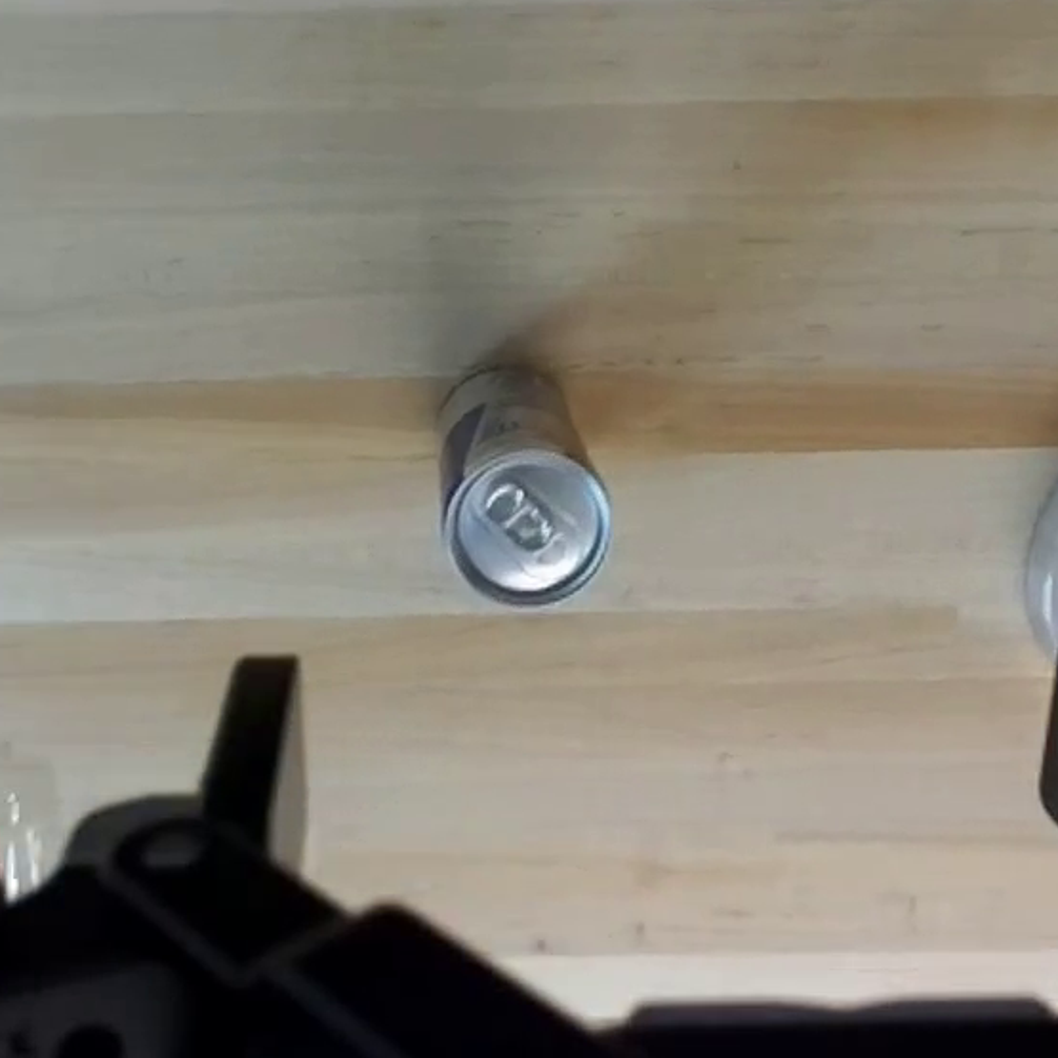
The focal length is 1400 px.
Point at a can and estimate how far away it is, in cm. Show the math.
Location: (523, 488)
Endpoints: (443, 488), (601, 483)
Size in pixels = sqrt((601 - 443)^2 + (488 - 483)^2) = 158 px
Actual size ≈ 4.9 cm
Depth = focal length * actual size / size in pixels = 1400 * 4.9 / 158 = 43.4 cm
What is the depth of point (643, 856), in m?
0.623
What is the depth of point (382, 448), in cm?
55.9
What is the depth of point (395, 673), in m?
0.593
